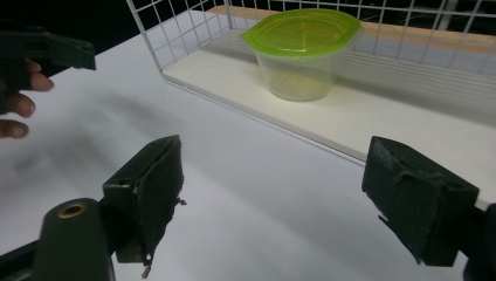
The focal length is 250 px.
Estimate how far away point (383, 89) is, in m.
0.26
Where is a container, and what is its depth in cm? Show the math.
Pixel: (300, 40)
Edge pixels: (263, 73), (359, 23)
Size in pixels = √((359 − 263)² + (73 − 23)²) = 108 px
True size ≈ 10.0 cm
Distance = focal length × true size ÷ size in pixels = 250 × 10.0 ÷ 108 = 23.1 cm
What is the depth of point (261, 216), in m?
0.20
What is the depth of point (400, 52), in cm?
30.1
